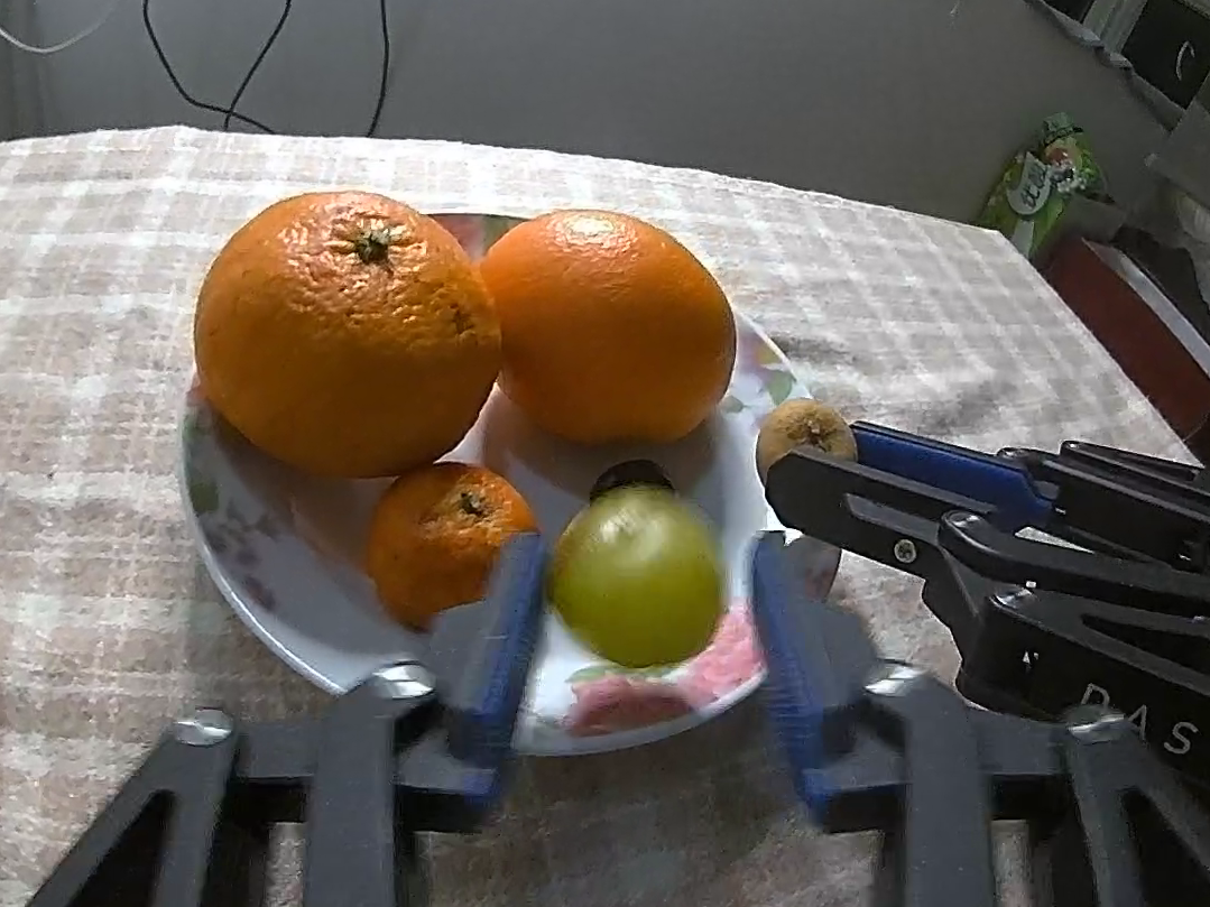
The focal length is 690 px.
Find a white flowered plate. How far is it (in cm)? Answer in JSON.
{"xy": [278, 536], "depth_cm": 13.6}
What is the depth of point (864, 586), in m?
0.20
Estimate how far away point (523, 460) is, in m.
0.20
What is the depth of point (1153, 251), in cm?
94.4
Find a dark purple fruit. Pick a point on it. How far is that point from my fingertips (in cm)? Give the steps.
Where the fingertips would meet: pixel (646, 553), depth ≈ 13.1 cm
Dark purple fruit: pixel (627, 470), depth ≈ 18.3 cm
Forward = object depth - fingertip depth = 18.3 - 13.1 = 5.2 cm
Right of the fingertips ≈ -0.5 cm
Down from the fingertips ≈ -0.9 cm
Distance = √(forward² + right² + down²) = √(5.2² + (-0.5)² + (-0.9)²) = 5.3 cm
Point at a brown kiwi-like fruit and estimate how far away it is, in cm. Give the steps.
Pixel: (795, 424)
Edge pixels: (756, 445), (847, 424)
Span in the image = √((847 - 756)² + (445 - 424)²) = 93 px
Physical span ≈ 2.3 cm
Distance = focal length · physical span / span in the image = 690 · 2.3 / 93 = 17.1 cm
